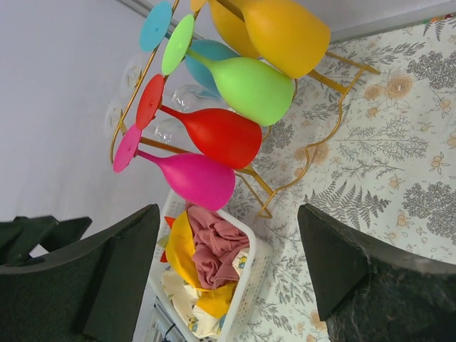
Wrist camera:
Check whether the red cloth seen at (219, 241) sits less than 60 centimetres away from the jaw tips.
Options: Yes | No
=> Yes
